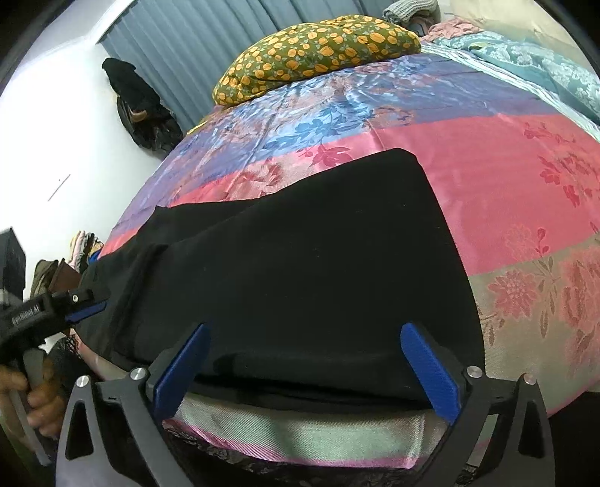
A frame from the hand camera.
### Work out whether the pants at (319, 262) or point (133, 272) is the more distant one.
point (133, 272)

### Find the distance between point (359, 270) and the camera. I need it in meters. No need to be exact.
0.13 m

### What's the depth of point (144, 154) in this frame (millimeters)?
1878 mm

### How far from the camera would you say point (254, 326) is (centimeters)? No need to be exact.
14 cm

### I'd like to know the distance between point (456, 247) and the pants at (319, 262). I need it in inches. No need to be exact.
4 in

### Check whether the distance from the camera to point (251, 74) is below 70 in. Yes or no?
yes

